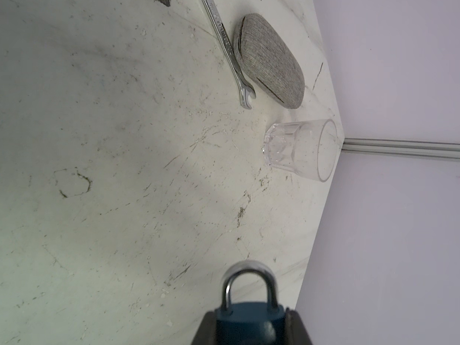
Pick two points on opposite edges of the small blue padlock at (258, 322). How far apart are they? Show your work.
Real size ~ 2.2 cm
Edge pixels: (217, 322), (284, 322)
Apparent size = 284 - 217 = 67 px
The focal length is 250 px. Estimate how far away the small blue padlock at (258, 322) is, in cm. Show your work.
Depth = focal length * real size / apparent size = 250 * 2.2 / 67 = 8.2 cm
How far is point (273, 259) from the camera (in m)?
0.465
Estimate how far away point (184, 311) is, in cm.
29.1
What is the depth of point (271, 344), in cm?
8.2
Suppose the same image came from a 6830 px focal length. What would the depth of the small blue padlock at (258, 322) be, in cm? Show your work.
Depth = focal length * real size / apparent size = 6830 * 2.2 / 67 = 224.3 cm
